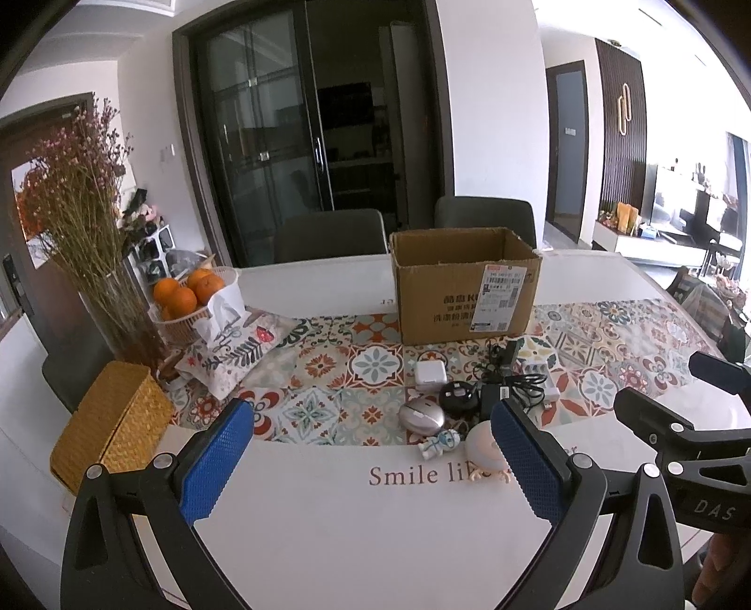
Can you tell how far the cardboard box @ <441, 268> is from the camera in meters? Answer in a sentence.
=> The picture puts the cardboard box @ <441, 268> at a depth of 0.403 m.
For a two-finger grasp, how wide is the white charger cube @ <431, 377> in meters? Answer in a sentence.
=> The width across the white charger cube @ <431, 377> works out to 0.046 m.
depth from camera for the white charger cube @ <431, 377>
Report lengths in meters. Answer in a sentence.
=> Looking through the camera, the white charger cube @ <431, 377> is about 0.398 m away.
